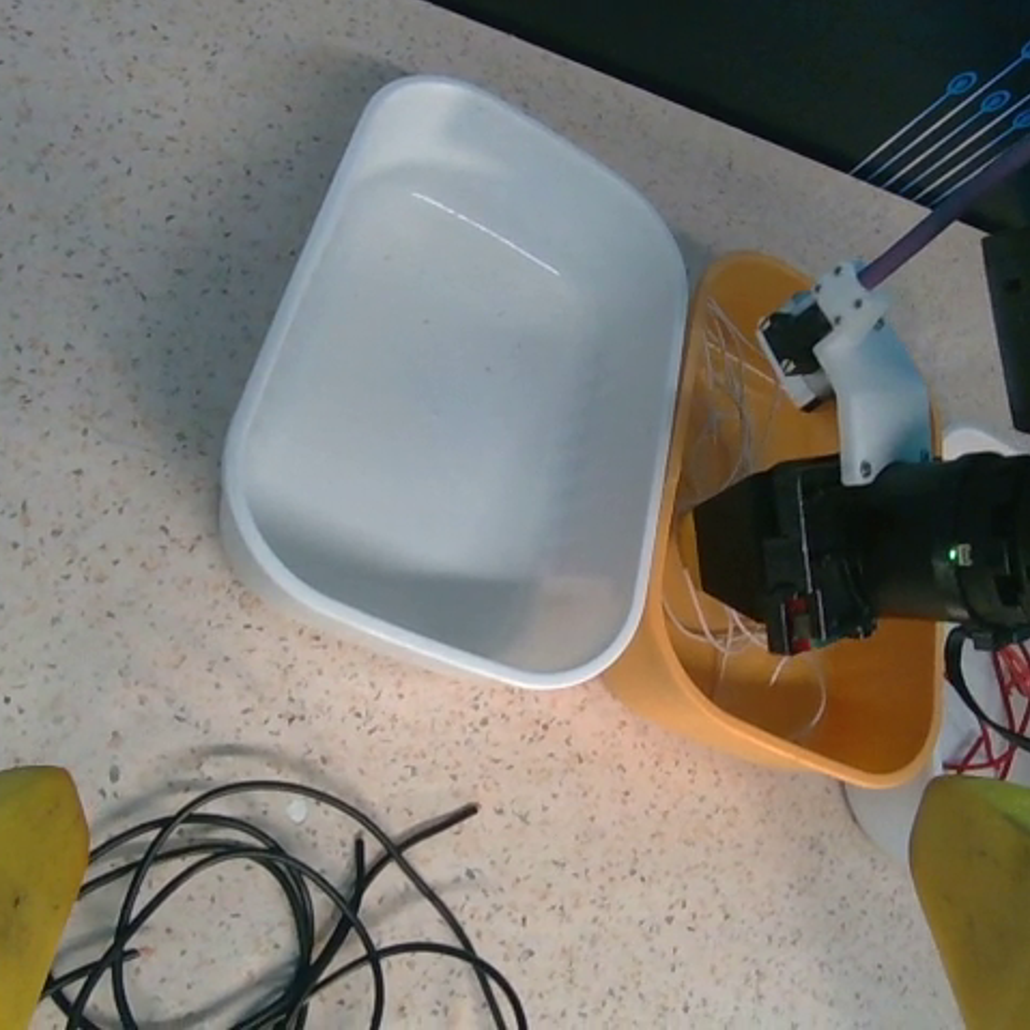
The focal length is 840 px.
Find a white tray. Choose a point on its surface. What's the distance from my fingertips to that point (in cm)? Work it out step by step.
Where the fingertips would meet: at (495, 820), depth ≈ 9.3 cm
White tray: at (444, 469), depth ≈ 36.9 cm
Forward = object depth − fingertip depth = 36.9 − 9.3 = 27.6 cm
Right of the fingertips ≈ -1.9 cm
Down from the fingertips ≈ -5.3 cm
Total distance = √(forward² + right² + down²) = √(27.6² + (-1.9)² + (-5.3)²) = 28.2 cm
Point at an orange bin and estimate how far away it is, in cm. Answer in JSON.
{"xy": [850, 712], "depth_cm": 40.2}
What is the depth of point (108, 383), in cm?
31.4
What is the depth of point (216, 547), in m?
0.315
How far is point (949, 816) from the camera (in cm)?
8.6
